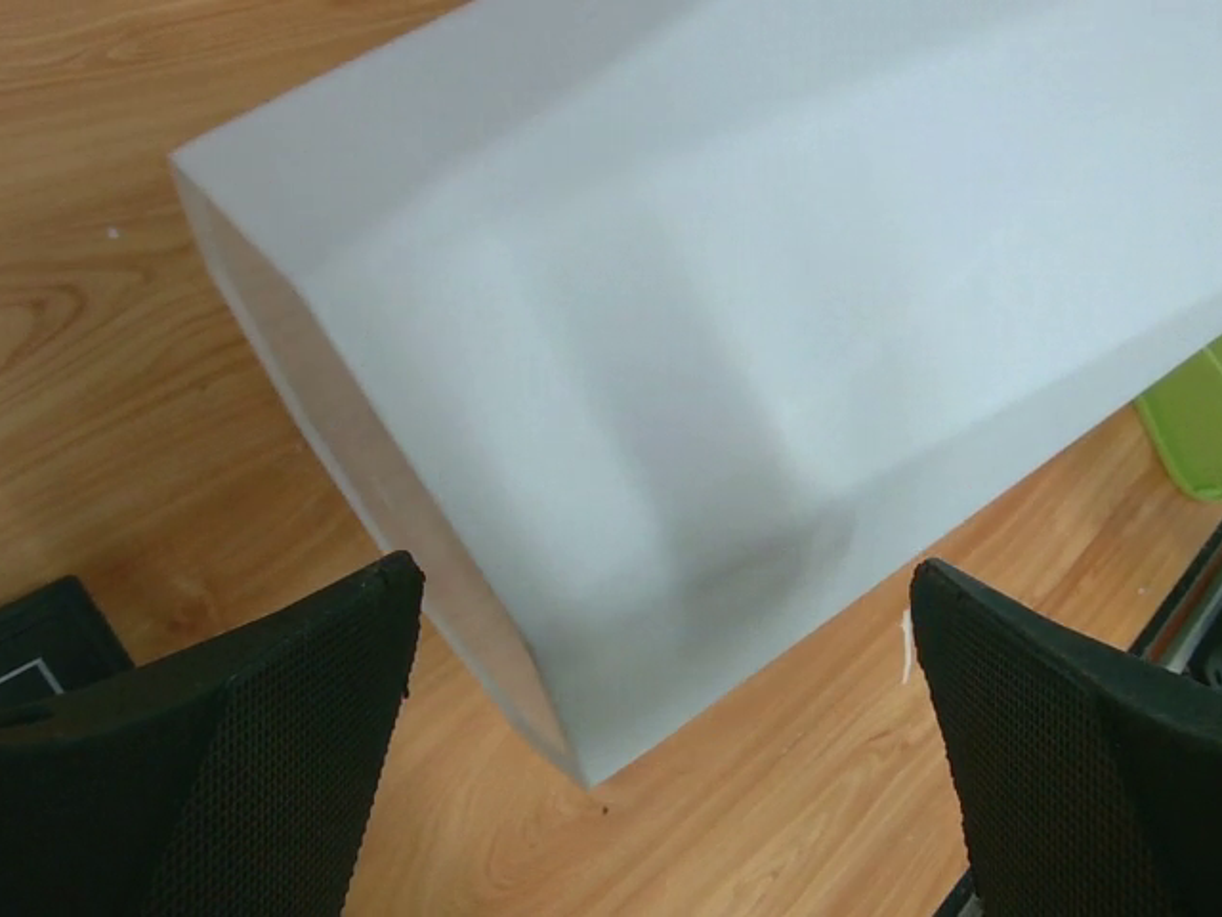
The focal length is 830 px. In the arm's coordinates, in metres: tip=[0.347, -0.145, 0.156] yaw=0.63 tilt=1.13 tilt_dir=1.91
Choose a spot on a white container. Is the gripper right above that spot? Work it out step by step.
White container: pixel (699, 276)
Where the gripper would land: (661, 569)
Error right in the picture ≈ -0.005 m (measured in the arm's xy plane; from this camera angle, the point appears right of the landing spot)
Error up in the picture ≈ 0.047 m
Picture right, in the arm's axes = (cos(yaw), sin(yaw)) = (cos(0.63), sin(0.63)) = (0.808, 0.589)
Picture up, in the arm's axes = (-sin(yaw), cos(yaw)) = (-0.589, 0.808)
Move = error right · picture right + error up · picture up = -0.005 · (0.808, 0.589) + 0.047 · (-0.589, 0.808) = (-0.032, 0.035) m
Target = tip + move = (0.347, -0.145) + (-0.032, 0.035) = (0.315, -0.110) m
Length of the move = √((-0.032)² + 0.035²) = 0.047 m
Lined up (within 0.02 m)? 0.047 ≥ 0.02, so no
